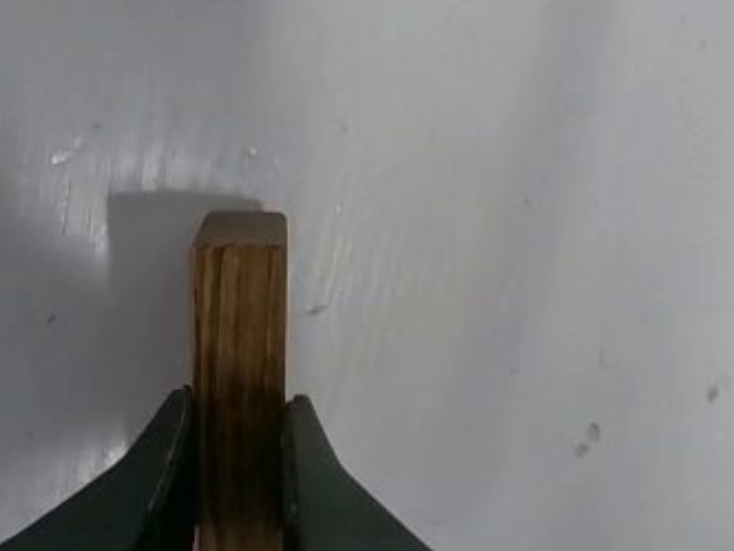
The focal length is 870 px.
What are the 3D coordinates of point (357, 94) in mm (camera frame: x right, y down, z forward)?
(-2, -34, 164)

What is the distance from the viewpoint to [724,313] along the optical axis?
0.226 meters

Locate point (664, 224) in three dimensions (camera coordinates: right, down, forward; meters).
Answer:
(0.068, -0.012, 0.209)

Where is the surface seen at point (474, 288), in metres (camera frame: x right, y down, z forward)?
(0.022, 0.003, 0.187)

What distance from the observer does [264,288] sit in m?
0.130

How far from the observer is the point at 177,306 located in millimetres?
156

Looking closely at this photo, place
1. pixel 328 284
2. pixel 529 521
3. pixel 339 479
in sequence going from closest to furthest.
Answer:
pixel 339 479 < pixel 328 284 < pixel 529 521

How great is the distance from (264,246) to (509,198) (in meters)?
0.073

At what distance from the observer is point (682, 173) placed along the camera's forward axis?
208 millimetres

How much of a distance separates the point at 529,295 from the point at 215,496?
0.091 metres

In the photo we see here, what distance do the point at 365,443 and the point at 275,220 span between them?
56 mm

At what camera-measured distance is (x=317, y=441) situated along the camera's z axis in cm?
12.0

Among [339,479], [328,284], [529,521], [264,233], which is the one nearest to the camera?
[339,479]

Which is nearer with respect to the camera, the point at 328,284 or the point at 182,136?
the point at 182,136

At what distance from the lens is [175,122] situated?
0.148m

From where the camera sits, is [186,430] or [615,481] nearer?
[186,430]

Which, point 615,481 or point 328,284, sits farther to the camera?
point 615,481

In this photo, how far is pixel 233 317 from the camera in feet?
0.426

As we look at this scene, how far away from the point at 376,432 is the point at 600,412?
0.202ft

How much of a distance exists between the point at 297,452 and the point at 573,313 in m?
0.106

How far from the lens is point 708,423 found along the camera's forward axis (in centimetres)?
23.3

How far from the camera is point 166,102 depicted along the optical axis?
0.481ft

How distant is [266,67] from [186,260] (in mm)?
37
